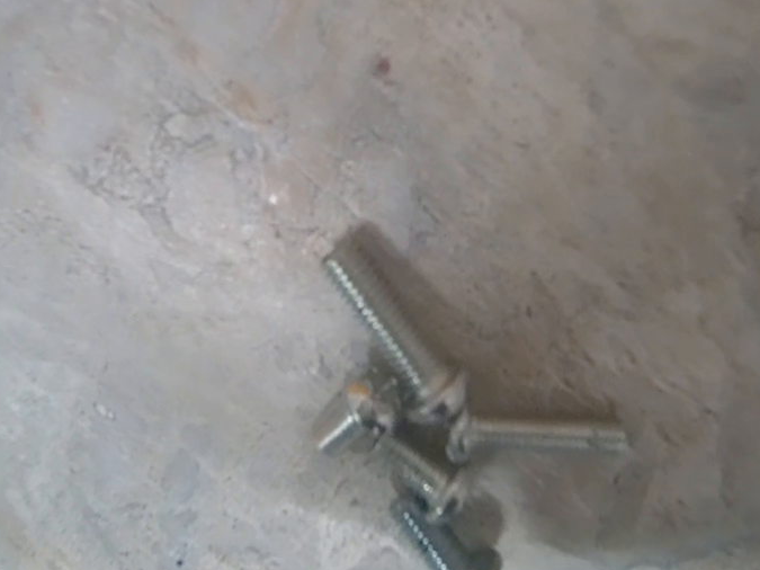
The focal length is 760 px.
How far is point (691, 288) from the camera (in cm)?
9.2
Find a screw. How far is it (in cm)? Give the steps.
Pixel: (430, 383)
Endpoints: (325, 258), (454, 415)
Size in the image = √((454 − 325)² + (415 − 258)²) = 203 px
Actual size ≈ 2.5 cm
Distance = focal length × actual size ÷ size in the image = 760 × 2.5 ÷ 203 = 9.4 cm
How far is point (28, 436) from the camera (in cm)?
11.8
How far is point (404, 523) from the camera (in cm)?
11.0
